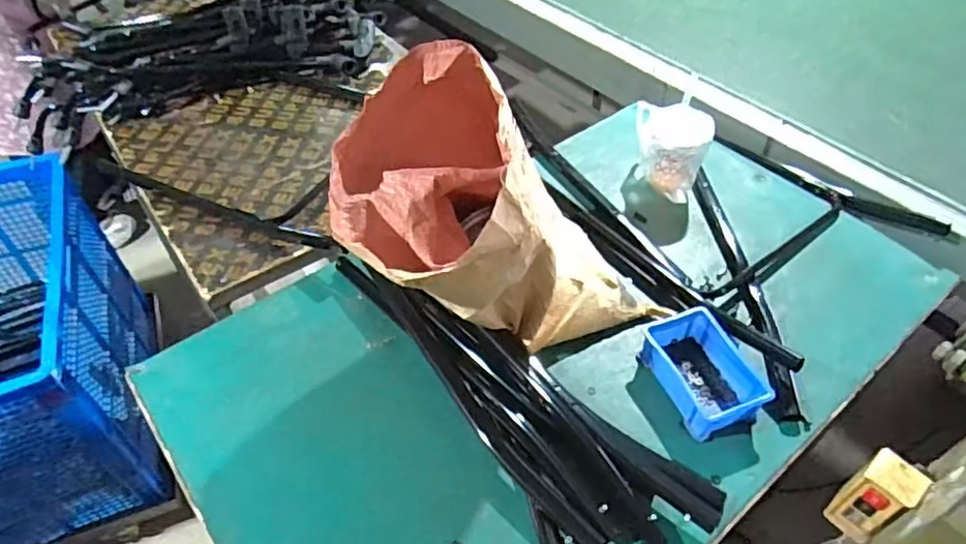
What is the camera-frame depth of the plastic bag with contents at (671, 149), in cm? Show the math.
Opposite edges: (684, 99), (684, 201)
Physical size parallel to the image plane ≈ 16.2 cm
Size in the image = 201 - 99 = 102 px
Focal length ≈ 620 px
Distance = focal length * physical size / size in the image = 620 * 16.2 / 102 = 98.5 cm
